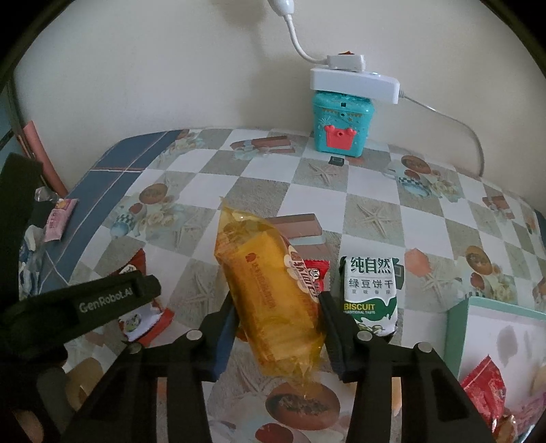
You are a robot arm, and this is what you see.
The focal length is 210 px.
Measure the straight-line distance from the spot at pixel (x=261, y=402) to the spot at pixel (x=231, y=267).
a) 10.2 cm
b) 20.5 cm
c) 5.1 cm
a)
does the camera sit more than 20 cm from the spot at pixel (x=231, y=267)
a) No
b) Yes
a)
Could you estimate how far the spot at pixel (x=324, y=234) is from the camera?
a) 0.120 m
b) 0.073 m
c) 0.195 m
c)
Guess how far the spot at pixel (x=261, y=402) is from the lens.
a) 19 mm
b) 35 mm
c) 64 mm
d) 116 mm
d)
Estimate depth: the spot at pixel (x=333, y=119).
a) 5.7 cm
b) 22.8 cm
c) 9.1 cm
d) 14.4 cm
b)
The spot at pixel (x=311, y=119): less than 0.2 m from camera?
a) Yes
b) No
b)
